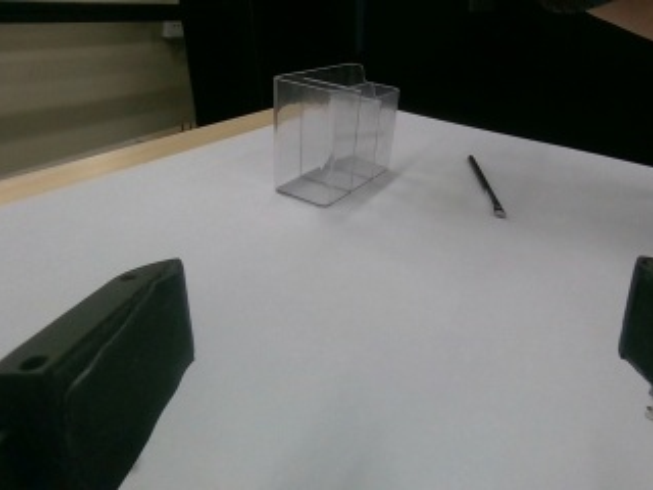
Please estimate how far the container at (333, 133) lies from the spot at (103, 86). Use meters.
Around 1.44 m, point to point.

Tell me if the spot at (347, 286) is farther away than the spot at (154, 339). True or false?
True

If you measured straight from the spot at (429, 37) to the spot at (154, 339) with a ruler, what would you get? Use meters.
About 1.04 m.

